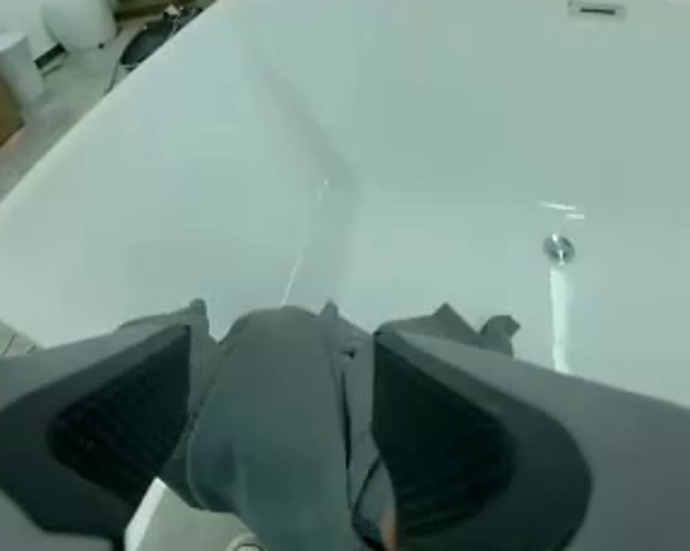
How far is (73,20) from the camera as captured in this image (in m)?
1.68

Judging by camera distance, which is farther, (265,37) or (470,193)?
(470,193)

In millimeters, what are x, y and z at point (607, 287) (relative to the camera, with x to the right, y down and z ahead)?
(524, 53, 692)

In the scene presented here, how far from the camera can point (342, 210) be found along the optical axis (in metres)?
0.83

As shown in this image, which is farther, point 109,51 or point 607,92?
point 109,51

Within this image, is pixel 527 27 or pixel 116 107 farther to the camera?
pixel 527 27

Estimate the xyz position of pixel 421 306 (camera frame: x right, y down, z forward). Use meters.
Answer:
(0.148, 0.063, 0.734)

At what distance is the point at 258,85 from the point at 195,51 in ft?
0.52

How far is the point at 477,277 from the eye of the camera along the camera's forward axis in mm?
739

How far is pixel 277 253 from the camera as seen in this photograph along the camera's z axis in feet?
2.38

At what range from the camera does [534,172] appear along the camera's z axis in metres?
0.72

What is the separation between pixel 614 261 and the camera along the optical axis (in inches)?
27.95

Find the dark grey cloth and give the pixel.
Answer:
(289, 448)

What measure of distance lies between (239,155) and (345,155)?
271mm

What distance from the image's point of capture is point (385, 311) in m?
0.73

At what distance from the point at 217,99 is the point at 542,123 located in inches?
24.41

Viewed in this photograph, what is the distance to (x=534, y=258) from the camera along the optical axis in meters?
0.74

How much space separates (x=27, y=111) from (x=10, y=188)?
2.620ft
